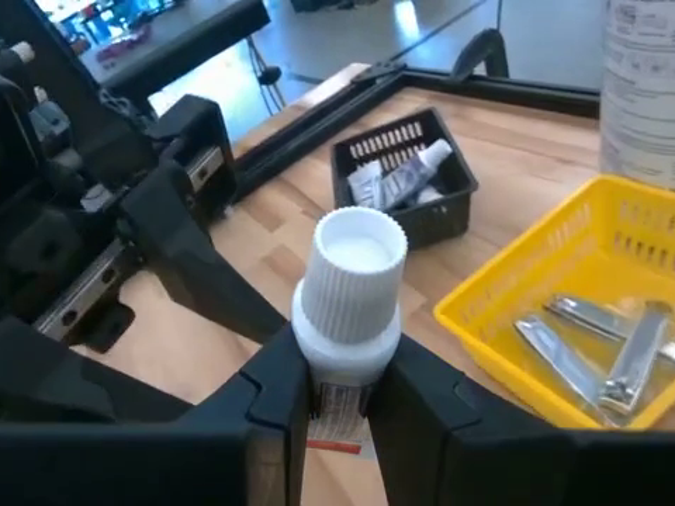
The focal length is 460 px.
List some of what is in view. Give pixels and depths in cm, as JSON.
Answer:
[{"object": "small white tube", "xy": [346, 304], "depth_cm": 7.4}, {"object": "yellow tray", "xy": [490, 304], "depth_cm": 29.4}]

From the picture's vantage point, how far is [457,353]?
316mm

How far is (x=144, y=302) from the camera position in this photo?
0.486 metres

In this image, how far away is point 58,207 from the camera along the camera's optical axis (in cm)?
15.3

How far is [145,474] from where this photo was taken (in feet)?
0.107

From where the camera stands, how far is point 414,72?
63.7 centimetres

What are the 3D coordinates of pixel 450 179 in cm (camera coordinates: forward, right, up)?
(41.0, 9.8, 6.5)

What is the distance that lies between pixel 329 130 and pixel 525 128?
247 mm

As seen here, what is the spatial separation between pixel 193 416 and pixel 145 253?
12.7 cm

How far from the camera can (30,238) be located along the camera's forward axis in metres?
0.141

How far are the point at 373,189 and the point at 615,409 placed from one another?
0.260m

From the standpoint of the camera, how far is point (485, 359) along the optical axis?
10.02 inches

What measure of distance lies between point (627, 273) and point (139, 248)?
0.304 m

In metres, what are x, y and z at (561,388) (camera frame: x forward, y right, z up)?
(0.269, 0.127, -0.078)

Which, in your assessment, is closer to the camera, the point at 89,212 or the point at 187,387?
the point at 89,212

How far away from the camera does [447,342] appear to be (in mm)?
325

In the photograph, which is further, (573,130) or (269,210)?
(269,210)

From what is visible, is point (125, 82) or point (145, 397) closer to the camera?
point (145, 397)
